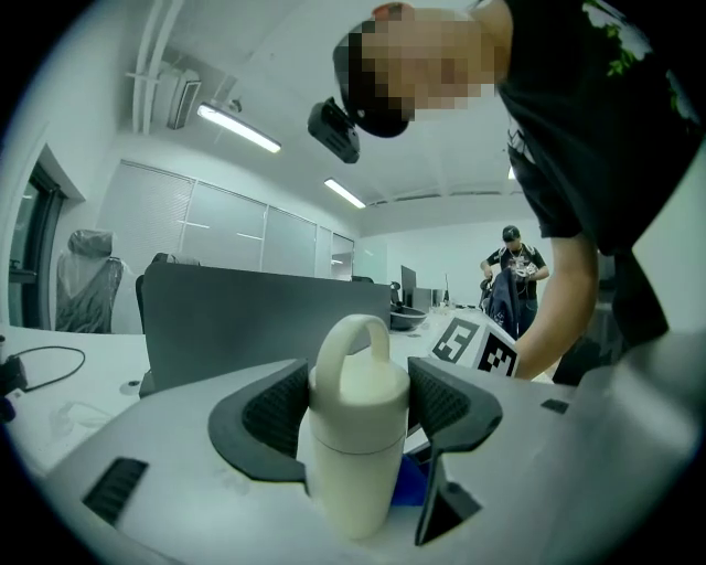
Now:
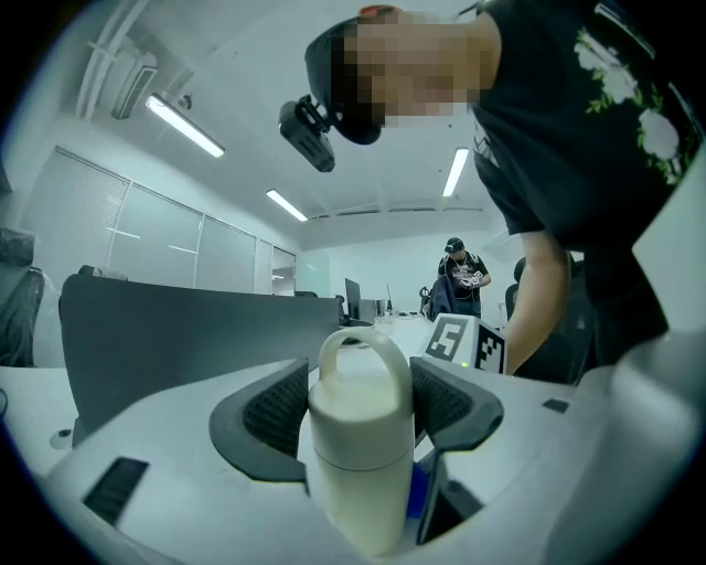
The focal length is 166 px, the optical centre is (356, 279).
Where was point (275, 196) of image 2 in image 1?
[332, 185]
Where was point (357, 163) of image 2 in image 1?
[413, 148]
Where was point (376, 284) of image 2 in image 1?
[435, 272]
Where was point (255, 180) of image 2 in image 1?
[312, 171]
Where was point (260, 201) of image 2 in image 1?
[319, 190]
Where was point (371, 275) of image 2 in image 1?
[430, 262]
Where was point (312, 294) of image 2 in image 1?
[368, 279]
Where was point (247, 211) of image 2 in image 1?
[307, 200]
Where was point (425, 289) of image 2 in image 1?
[487, 282]
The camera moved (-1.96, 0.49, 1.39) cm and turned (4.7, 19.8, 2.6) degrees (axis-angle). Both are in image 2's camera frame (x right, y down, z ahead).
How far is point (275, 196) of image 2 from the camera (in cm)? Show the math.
Match in image 1: (332, 185)
Lens distortion: too large to triangulate
Depth by eye ≈ 249.7 cm
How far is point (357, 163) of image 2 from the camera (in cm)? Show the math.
Match in image 1: (413, 148)
Lens distortion: too large to triangulate
Depth by eye ≈ 274.5 cm
